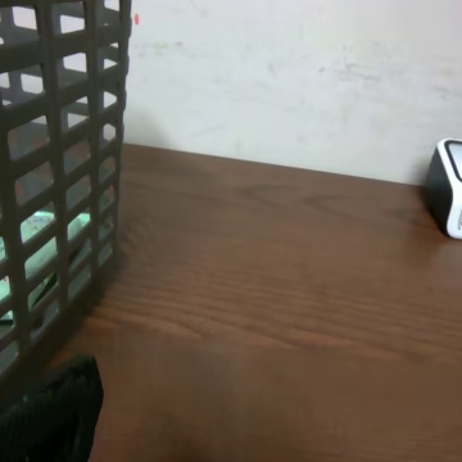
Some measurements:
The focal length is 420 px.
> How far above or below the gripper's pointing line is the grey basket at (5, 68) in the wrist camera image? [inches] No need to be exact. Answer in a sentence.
Looking through the wrist camera, the vertical separation between the gripper's forward line and the grey basket is 2 inches up.
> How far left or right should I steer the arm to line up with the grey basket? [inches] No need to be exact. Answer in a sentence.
For the fingers to line up with the grey basket, the hand should shift 4 inches left.
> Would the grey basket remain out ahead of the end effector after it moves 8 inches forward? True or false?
false
